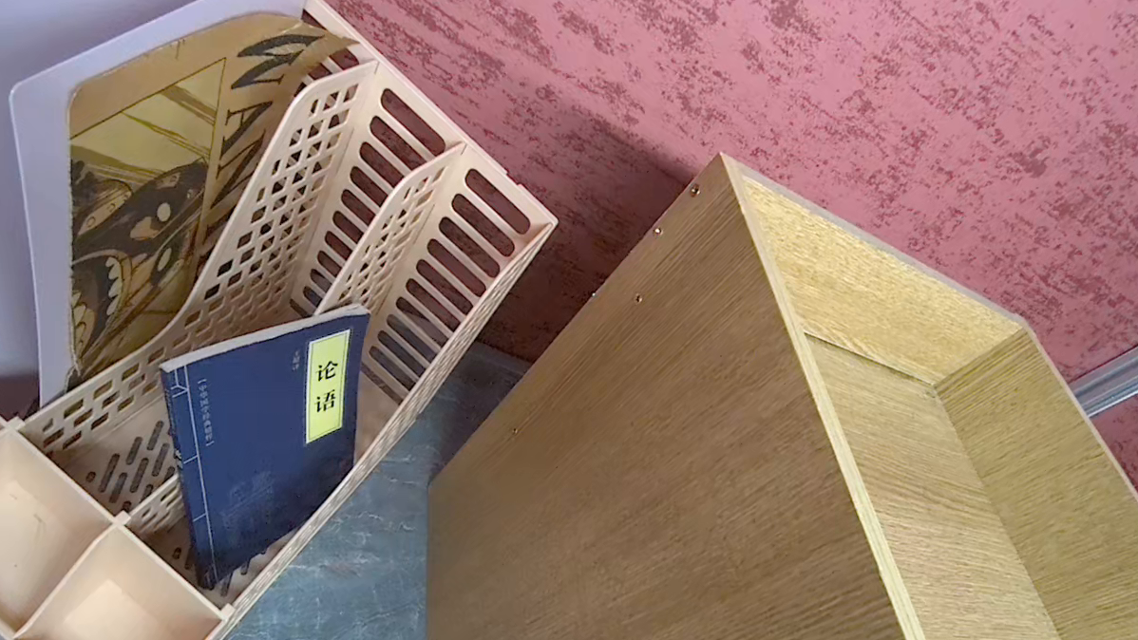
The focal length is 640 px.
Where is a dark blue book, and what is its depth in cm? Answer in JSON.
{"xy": [260, 397], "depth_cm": 42.2}
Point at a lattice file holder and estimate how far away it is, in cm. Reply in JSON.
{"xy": [32, 516], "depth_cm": 40.4}
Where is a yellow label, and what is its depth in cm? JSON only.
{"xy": [330, 349], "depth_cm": 44.4}
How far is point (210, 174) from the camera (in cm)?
42.9
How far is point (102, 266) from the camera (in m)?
0.364
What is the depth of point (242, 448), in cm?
42.9
